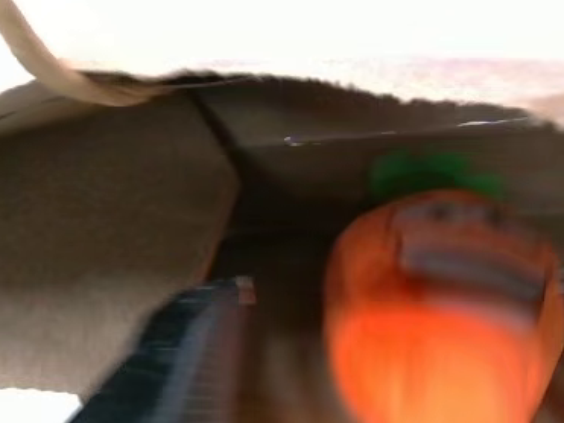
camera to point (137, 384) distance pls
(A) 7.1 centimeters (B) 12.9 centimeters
(A) 7.1 centimeters

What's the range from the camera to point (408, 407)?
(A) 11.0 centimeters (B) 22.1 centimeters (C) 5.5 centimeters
(A) 11.0 centimeters

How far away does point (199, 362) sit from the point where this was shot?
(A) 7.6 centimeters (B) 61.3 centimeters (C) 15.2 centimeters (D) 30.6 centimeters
(A) 7.6 centimeters

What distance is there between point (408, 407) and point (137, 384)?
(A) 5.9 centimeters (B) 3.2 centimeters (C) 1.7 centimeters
(A) 5.9 centimeters

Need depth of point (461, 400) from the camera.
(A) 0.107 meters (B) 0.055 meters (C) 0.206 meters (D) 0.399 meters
(A) 0.107 meters

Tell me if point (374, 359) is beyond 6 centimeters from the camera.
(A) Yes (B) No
(A) Yes

